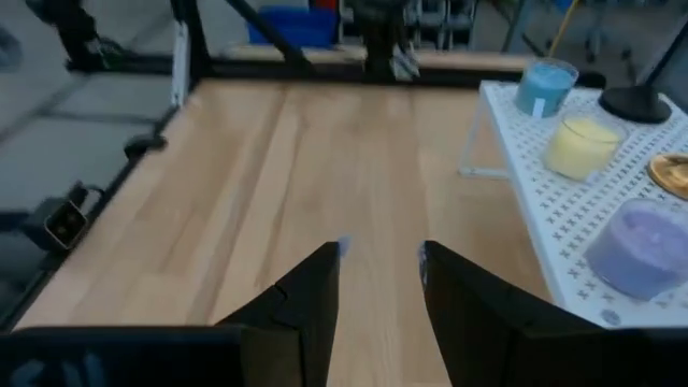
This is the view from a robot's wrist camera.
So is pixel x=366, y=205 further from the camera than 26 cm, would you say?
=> Yes
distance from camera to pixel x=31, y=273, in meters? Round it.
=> The depth is 0.38 m.
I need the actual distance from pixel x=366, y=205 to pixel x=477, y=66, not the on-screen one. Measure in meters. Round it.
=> My estimate is 0.50 m.
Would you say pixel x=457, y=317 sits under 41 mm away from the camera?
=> No
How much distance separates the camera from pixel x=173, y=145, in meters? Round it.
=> 0.55 m from the camera.
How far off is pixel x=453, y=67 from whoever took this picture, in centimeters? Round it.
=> Looks like 76 cm.
